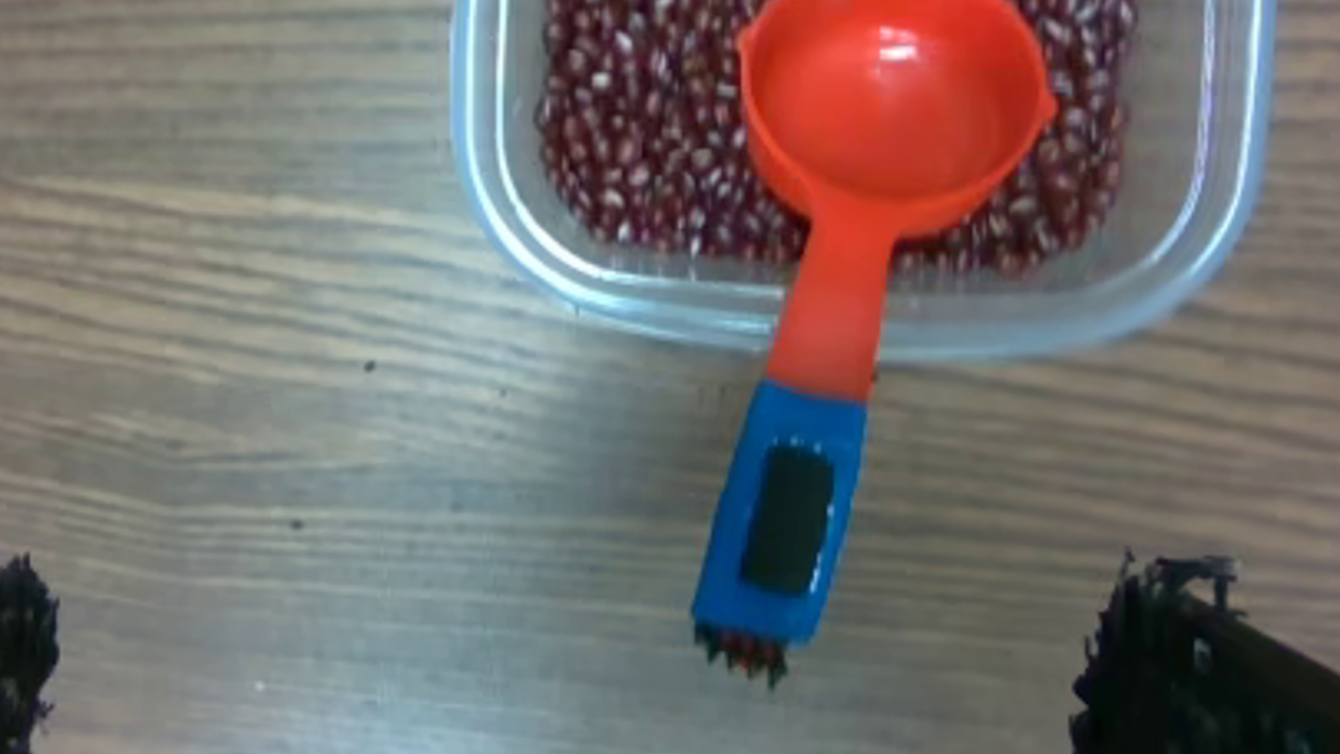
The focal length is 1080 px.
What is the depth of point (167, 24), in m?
0.306
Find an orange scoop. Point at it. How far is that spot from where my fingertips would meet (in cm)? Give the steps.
Where the fingertips would meet: pixel (578, 630), depth ≈ 9.5 cm
Orange scoop: pixel (894, 61), depth ≈ 25.2 cm
Forward = object depth - fingertip depth = 25.2 - 9.5 = 15.7 cm
Right of the fingertips ≈ 7.4 cm
Down from the fingertips ≈ -7.6 cm
Distance = √(forward² + right² + down²) = √(15.7² + 7.4² + (-7.6)²) = 18.9 cm
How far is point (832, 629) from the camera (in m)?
0.288
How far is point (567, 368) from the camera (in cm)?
29.5
